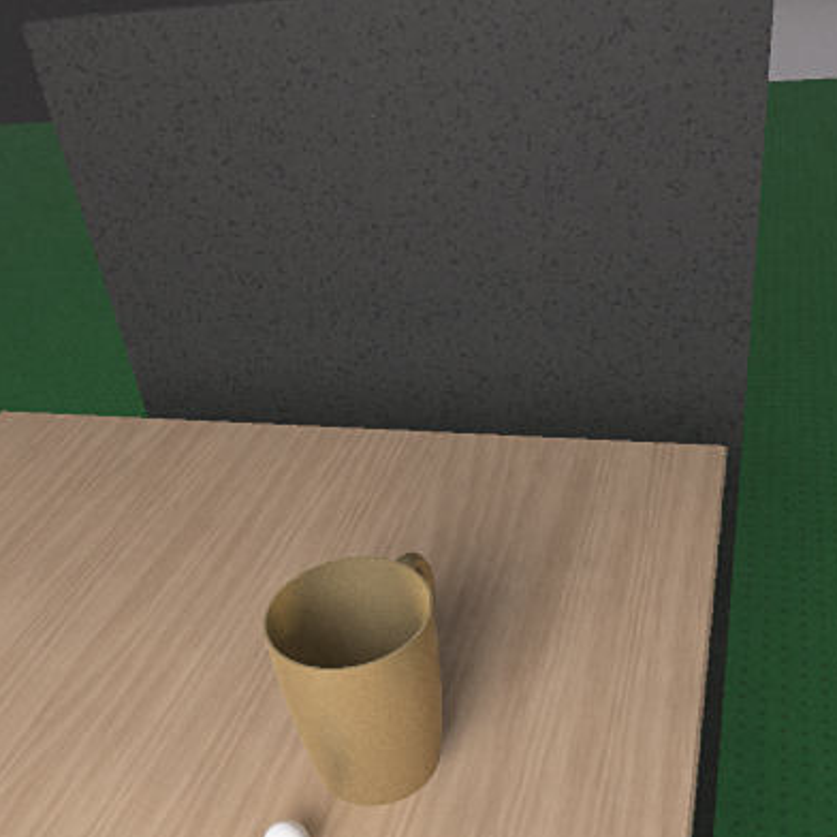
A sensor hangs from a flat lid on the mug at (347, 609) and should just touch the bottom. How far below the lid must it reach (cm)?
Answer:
9
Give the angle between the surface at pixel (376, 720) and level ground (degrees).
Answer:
87
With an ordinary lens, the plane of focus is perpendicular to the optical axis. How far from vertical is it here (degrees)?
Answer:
30
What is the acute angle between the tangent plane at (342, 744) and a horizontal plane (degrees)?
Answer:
86
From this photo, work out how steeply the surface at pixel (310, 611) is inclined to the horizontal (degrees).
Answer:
88
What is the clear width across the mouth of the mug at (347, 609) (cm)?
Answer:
8
